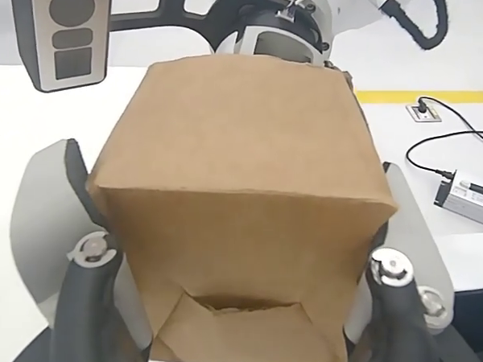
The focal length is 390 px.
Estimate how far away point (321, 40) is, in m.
0.221
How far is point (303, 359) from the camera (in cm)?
13.2
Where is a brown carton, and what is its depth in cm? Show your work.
Pixel: (239, 183)
Opposite edges: (98, 205), (389, 215)
Size in pixels = √((389 - 98)² + (215 - 205)²) = 291 px
Real size ≈ 7.4 cm
Distance from the camera = focal length × real size / size in pixels = 390 × 7.4 / 291 = 9.9 cm
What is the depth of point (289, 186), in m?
0.095
